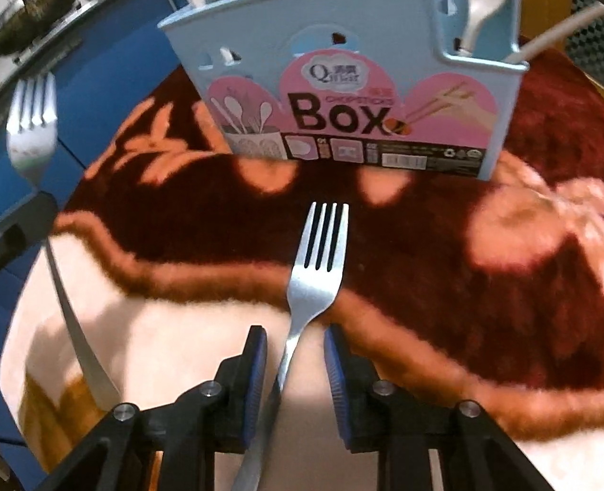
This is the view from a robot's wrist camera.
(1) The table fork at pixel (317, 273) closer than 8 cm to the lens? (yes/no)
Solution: No
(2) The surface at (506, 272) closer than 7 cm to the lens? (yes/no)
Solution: No
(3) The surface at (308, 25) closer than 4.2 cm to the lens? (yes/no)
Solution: No
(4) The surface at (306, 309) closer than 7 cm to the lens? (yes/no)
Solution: No
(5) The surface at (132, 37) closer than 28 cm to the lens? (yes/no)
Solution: No
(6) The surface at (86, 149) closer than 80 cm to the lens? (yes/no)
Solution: Yes
